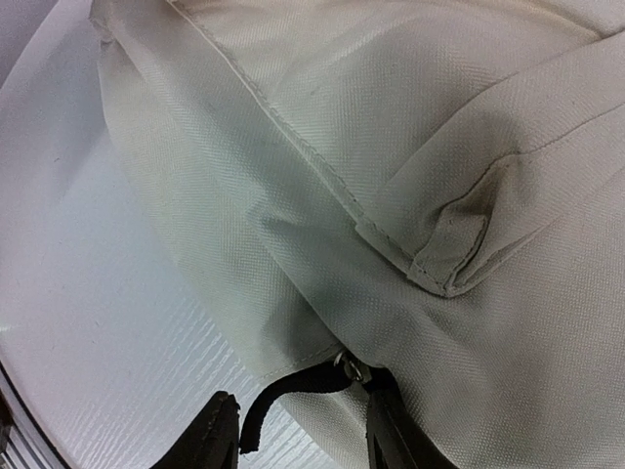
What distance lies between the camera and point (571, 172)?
3.44 inches

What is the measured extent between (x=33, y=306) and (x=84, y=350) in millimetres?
63

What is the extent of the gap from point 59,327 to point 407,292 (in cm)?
21.0

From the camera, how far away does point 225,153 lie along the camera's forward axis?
0.365 feet

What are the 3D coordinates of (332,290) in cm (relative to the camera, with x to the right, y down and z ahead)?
(0.9, 1.8, 10.6)

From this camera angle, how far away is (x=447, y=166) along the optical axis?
9.7 cm

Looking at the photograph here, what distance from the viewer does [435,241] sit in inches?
3.92

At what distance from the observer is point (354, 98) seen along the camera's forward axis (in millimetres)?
104

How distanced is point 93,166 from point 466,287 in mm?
204

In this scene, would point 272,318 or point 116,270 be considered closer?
point 272,318

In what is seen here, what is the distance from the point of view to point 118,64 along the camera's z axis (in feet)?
0.399

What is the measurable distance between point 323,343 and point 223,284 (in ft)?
0.145

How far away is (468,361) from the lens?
9.5cm

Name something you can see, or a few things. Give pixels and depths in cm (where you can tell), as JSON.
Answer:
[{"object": "small metal ring", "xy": [354, 368]}, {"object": "black zipper pull strap", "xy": [293, 383], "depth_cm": 11.3}]

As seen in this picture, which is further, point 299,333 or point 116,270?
point 116,270

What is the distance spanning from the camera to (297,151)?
11.1 centimetres

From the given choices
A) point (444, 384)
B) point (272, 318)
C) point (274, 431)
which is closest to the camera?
point (444, 384)

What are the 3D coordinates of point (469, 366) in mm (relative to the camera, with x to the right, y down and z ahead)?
(53, 42, 94)
